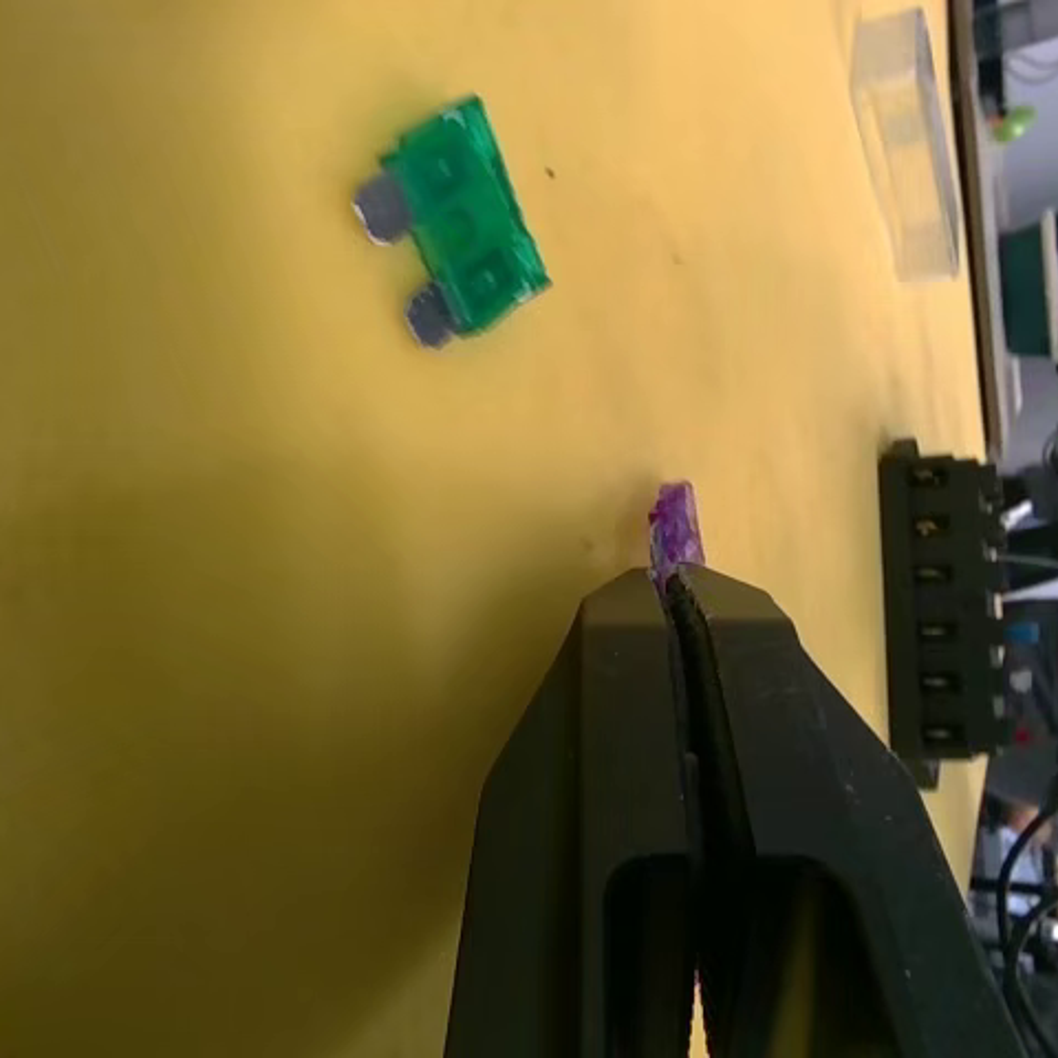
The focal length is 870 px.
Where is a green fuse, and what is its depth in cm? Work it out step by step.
Location: (452, 221)
Endpoints: (406, 130), (497, 321)
Apparent span = √((497 − 406)² + (321 − 130)²) = 212 px
Physical span ≈ 1.9 cm
Depth = focal length × physical span ÷ apparent span = 870 × 1.9 ÷ 212 = 7.8 cm
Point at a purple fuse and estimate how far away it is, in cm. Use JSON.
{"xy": [673, 532], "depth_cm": 11.2}
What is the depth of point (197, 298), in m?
0.059
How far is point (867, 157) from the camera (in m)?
0.272
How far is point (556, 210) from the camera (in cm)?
10.1
